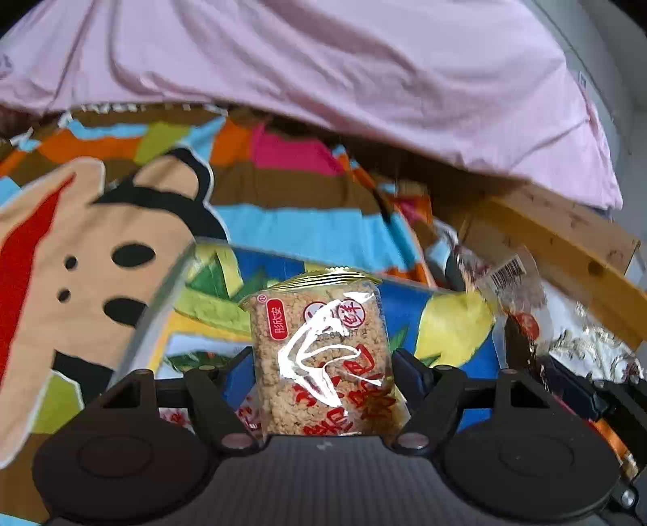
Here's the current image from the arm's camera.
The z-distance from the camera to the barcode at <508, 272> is 42 cm.
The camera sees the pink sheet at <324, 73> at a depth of 41 cm.
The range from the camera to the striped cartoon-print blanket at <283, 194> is 36 cm.
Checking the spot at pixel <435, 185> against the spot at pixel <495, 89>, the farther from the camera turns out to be the spot at pixel <435, 185>.
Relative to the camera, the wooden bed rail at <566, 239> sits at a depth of 39 cm.
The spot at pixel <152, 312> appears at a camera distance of 22 cm.
